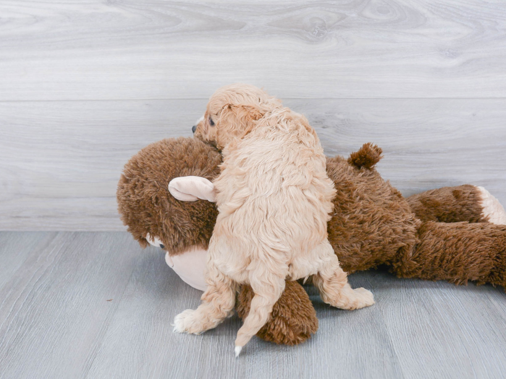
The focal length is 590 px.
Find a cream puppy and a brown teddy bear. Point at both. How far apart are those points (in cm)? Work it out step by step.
Cream puppy: at (265, 212), depth ≈ 61.7 cm
Brown teddy bear: at (352, 230), depth ≈ 71.6 cm
Difference across the image ≈ 10.7 cm
Depth difference = 71.6 - 61.7 = 9.9 cm
Total distance = sqrt(difference across the image^2 + depth difference^2) = sqrt(10.7^2 + 9.9^2) = 14.6 cm
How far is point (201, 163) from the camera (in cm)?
68.2
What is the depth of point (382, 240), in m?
0.729
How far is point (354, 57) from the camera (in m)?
0.812
